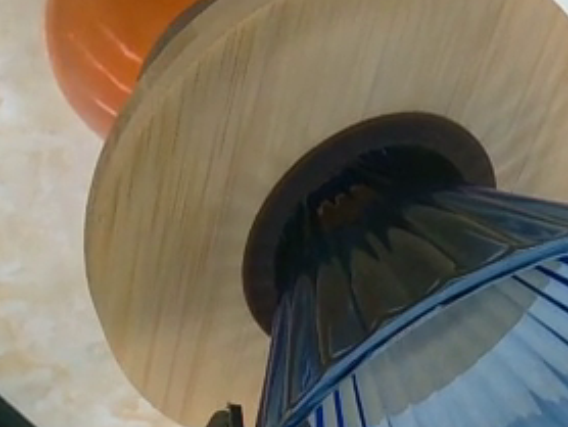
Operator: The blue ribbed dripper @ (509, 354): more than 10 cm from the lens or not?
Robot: Yes
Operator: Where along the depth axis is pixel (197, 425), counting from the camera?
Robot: 17.7 cm
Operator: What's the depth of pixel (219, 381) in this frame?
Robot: 17.3 cm
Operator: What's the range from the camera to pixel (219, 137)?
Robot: 14.4 cm
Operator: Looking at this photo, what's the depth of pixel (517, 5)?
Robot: 15.5 cm
